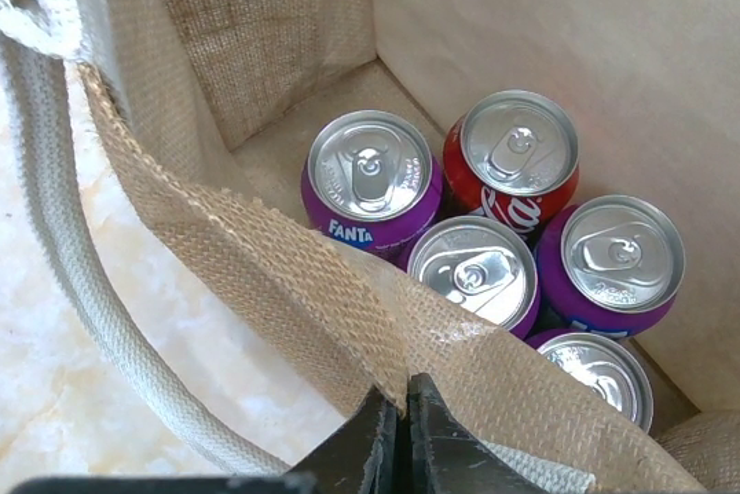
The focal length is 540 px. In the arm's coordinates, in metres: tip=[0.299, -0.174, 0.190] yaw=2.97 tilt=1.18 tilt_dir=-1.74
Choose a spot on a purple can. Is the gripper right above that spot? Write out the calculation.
Purple can: pixel (373, 174)
Where the gripper would land: (406, 387)
Offset right in the picture ≈ -0.016 m
Offset up in the picture ≈ 0.104 m
Picture right, in the arm's axes = (cos(yaw), sin(yaw)) = (cos(2.97), sin(2.97)) = (-0.985, 0.171)
Picture up, in the arm's axes = (-sin(yaw), cos(yaw)) = (-0.171, -0.985)
Move = offset right × picture right + offset up × picture up = -0.016 × (-0.985, 0.171) + 0.104 × (-0.171, -0.985) = (-0.002, -0.105) m
New position = tip + move = (0.299, -0.174) + (-0.002, -0.105) = (0.297, -0.279) m
Length of the move = √((-0.002)² + (-0.105)²) = 0.105 m
Lined up (within 0.02 m)? 0.105 ≥ 0.02, so no
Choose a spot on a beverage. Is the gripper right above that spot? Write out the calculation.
Beverage: pixel (471, 259)
Where the gripper would land: (406, 387)
Offset right in the picture ≈ 0.025 m
Offset up in the picture ≈ 0.064 m
Picture right, in the arm's axes = (cos(yaw), sin(yaw)) = (cos(2.97), sin(2.97)) = (-0.985, 0.171)
Picture up, in the arm's axes = (-sin(yaw), cos(yaw)) = (-0.171, -0.985)
Move = offset right × picture right + offset up × picture up = 0.025 × (-0.985, 0.171) + 0.064 × (-0.171, -0.985) = (-0.036, -0.059) m
New position = tip + move = (0.299, -0.174) + (-0.036, -0.059) = (0.263, -0.233) m
Length of the move = √((-0.036)² + (-0.059)²) = 0.069 m
Lined up (within 0.02 m)? 0.069 ≥ 0.02, so no
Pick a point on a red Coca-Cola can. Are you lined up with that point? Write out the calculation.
Red Coca-Cola can: pixel (510, 156)
Where the gripper would land: (406, 387)
Offset right in the picture ≈ 0.044 m
Offset up in the picture ≈ 0.112 m
Picture right, in the arm's axes = (cos(yaw), sin(yaw)) = (cos(2.97), sin(2.97)) = (-0.985, 0.171)
Picture up, in the arm's axes = (-sin(yaw), cos(yaw)) = (-0.171, -0.985)
Move = offset right × picture right + offset up × picture up = 0.044 × (-0.985, 0.171) + 0.112 × (-0.171, -0.985) = (-0.062, -0.103) m
New position = tip + move = (0.299, -0.174) + (-0.062, -0.103) = (0.237, -0.277) m
Length of the move = √((-0.062)² + (-0.103)²) = 0.120 m
Lined up (within 0.02 m)? 0.120 ≥ 0.02, so no
